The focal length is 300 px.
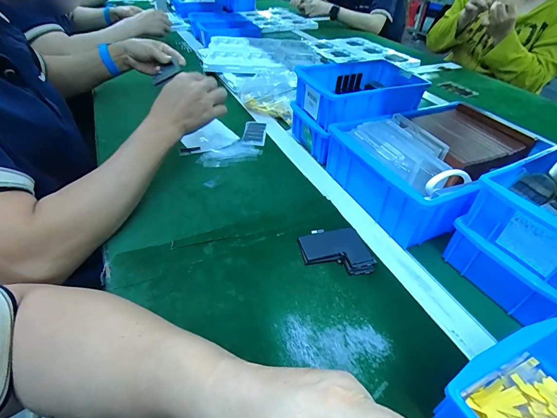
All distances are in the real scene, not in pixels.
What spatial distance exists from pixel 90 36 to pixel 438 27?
4.050ft

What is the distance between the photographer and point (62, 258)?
1.033ft

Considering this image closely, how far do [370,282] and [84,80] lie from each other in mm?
750

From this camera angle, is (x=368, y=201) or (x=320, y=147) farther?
(x=320, y=147)

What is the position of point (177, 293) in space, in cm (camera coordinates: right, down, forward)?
(-10.7, 9.0, 32.1)

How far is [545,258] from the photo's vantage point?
10.92 inches

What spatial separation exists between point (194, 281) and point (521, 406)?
1.007ft

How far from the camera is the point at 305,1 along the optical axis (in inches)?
62.35

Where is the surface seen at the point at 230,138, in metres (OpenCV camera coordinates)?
(-0.091, -0.134, 0.578)

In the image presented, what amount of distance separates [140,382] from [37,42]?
100.6 centimetres

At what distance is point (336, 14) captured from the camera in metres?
1.456

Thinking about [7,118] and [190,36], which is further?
[190,36]

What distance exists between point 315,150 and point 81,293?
400 millimetres

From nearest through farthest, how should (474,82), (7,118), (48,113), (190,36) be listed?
(7,118) → (48,113) → (474,82) → (190,36)

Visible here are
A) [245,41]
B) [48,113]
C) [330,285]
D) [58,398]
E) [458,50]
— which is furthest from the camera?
[458,50]

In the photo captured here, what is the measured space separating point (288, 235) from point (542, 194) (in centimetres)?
27.5

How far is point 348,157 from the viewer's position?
43.5cm

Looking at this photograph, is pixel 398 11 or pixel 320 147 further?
pixel 398 11

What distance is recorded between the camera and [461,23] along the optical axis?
104.8 cm

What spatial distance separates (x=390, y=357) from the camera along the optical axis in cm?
28.4

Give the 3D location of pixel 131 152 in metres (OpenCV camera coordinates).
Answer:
(-0.183, -0.071, 0.378)

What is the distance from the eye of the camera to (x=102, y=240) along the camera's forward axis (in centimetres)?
35.1

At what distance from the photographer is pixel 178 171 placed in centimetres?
48.5
